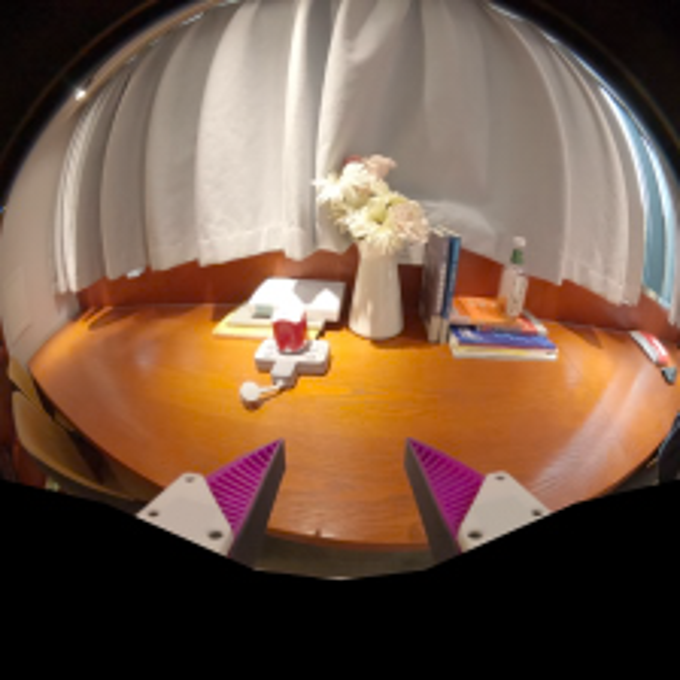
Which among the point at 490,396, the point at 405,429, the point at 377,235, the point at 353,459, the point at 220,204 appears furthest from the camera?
the point at 220,204

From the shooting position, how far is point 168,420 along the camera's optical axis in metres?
0.39

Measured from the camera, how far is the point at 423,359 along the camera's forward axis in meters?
0.53

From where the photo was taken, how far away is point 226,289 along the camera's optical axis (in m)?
0.81

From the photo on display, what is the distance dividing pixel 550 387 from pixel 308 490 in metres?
0.51

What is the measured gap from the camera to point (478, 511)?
0.07 meters

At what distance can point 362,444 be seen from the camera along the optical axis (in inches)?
14.08

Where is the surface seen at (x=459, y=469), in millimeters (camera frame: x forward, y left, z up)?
(107, -57, -62)

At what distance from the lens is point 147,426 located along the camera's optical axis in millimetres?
366

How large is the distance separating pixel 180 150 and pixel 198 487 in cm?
93.7

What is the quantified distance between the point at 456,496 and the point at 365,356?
462 millimetres

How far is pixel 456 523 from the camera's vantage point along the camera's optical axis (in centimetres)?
7.0

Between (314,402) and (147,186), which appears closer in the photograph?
(314,402)

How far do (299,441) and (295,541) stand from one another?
0.15m

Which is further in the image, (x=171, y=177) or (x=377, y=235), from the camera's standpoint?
(x=171, y=177)

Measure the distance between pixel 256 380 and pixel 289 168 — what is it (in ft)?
1.71

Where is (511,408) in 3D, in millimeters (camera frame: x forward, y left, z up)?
(387, -302, -122)

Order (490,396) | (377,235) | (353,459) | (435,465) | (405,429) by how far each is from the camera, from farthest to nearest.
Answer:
(377,235) → (490,396) → (405,429) → (353,459) → (435,465)

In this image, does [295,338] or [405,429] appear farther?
[295,338]

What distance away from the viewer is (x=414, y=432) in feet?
1.22

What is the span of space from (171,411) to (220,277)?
523 mm

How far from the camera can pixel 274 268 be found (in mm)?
758

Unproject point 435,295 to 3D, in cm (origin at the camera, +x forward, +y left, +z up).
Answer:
(55.3, -20.8, 9.5)
